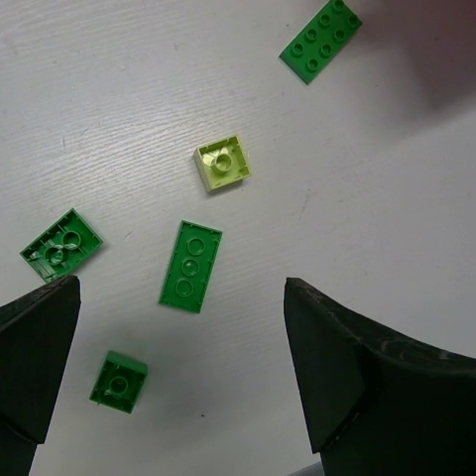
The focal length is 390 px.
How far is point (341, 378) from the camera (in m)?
0.091
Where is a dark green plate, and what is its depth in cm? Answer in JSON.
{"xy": [320, 40], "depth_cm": 30.0}
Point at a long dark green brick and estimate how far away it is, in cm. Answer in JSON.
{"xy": [191, 266], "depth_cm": 29.3}
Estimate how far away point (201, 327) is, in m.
0.302
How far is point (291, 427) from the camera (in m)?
0.313
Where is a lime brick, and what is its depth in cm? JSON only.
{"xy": [222, 163], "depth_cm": 29.0}
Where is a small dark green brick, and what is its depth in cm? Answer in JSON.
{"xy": [119, 381], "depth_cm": 28.0}
